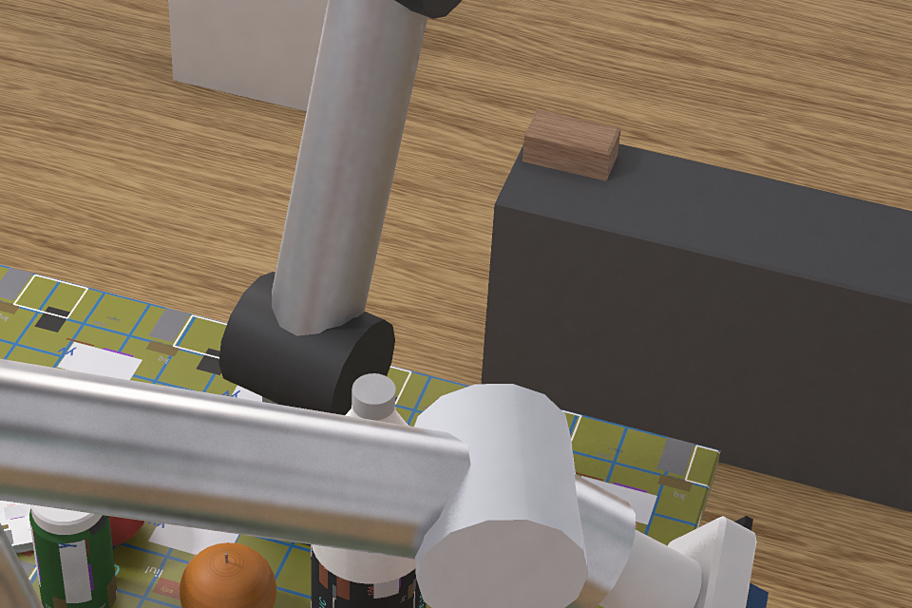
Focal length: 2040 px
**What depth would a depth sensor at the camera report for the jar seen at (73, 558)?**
about 157 cm

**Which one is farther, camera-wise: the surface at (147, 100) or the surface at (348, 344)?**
the surface at (147, 100)

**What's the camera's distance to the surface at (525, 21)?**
about 372 cm

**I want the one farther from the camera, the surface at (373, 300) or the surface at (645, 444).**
the surface at (373, 300)

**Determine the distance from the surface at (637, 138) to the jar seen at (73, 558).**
about 206 cm

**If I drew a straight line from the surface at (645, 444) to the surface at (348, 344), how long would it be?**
about 34 cm

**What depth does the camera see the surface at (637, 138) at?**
about 348 cm

